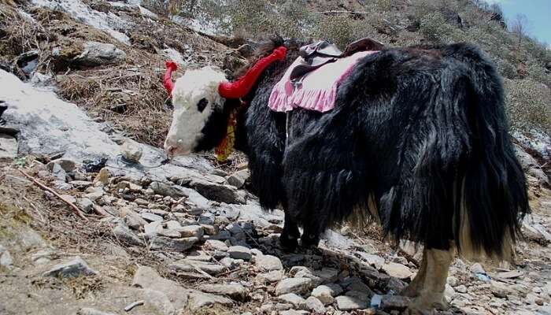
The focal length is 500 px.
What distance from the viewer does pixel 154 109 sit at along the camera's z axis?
466cm

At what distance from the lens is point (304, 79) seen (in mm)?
2729

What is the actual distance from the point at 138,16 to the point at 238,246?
5.69 metres

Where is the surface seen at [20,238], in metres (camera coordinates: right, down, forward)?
(-1.06, 0.33, 2.06)

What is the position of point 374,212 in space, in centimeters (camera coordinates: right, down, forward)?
(51, 28, 257)

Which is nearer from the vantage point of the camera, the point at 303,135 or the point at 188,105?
the point at 303,135

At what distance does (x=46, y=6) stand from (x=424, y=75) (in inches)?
211

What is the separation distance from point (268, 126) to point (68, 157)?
154 centimetres

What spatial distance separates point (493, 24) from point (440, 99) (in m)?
21.9

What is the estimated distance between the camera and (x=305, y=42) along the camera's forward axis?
3.51 m

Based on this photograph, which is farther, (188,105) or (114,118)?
(114,118)

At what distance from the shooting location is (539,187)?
7.03 m

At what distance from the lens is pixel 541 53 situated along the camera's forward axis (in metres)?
19.3

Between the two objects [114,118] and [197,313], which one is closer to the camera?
[197,313]

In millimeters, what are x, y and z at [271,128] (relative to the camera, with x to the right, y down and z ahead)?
(-25, -165, 2859)

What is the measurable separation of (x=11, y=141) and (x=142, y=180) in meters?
0.98

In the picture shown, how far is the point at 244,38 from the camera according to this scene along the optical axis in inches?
337

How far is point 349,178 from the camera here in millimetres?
2363

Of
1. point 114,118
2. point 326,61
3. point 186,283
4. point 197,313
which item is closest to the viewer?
point 197,313

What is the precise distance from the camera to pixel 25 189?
2615mm

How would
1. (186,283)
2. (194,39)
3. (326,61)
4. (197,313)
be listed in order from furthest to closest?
(194,39) → (326,61) → (186,283) → (197,313)

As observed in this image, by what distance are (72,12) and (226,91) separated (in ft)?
14.2

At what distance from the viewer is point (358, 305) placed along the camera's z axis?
239 centimetres
